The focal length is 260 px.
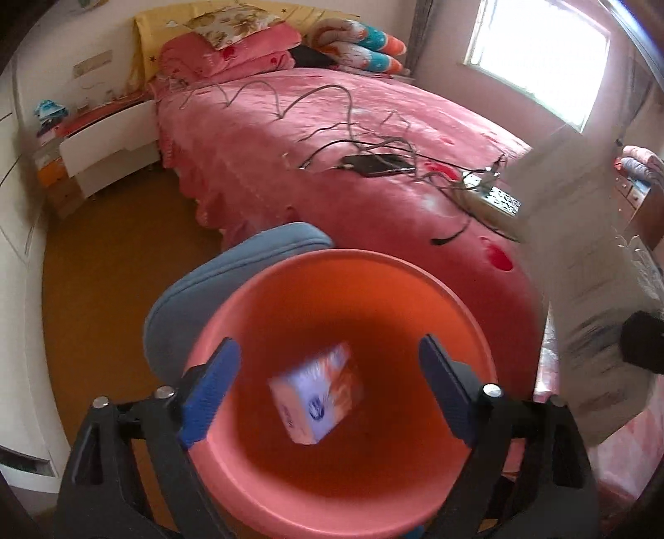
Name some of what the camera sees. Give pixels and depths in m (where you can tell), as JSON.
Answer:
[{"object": "tissue pack", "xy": [318, 400]}, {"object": "blue chair", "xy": [233, 270], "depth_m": 0.226}, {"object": "blurred grey carton", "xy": [589, 257]}]

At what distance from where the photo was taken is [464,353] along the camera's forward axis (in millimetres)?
184

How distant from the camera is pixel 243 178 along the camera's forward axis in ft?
1.483

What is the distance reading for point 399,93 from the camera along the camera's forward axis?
997 millimetres

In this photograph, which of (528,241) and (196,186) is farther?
(196,186)

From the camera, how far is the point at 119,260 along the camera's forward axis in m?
0.746

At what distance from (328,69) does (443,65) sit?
1.647m

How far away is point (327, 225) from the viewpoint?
347mm

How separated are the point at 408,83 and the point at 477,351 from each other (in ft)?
9.435

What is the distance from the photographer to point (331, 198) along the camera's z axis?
0.351 metres

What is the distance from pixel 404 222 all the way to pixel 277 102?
1.920 ft

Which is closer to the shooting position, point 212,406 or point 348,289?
point 212,406

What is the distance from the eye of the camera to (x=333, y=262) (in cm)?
20.6

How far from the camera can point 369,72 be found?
4.727 ft

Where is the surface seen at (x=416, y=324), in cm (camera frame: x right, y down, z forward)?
(8.2, 4.9, 22.4)

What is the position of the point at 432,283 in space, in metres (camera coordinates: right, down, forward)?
(0.089, 0.011, 0.204)

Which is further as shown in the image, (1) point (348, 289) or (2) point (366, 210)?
(2) point (366, 210)

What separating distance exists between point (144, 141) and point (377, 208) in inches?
48.05
